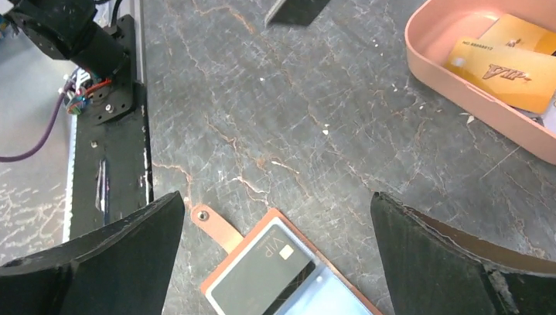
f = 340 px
(1) Given pixel (73, 188) and pixel (230, 149), return the one farther from the camera.
[A] pixel (230, 149)
[B] pixel (73, 188)
Solution: B
(2) depth of pixel (486, 58)
[A] 11.4 inches
[B] 5.4 inches
Solution: A
(3) If I'm looking through this camera, how far away is pixel (133, 146)?
[A] 26.5 inches
[B] 41.8 inches
[C] 16.8 inches
[D] 10.6 inches
Solution: C
(4) For this image, is pixel (82, 204) less than 8 inches away from the camera?
[A] Yes
[B] No
Solution: B
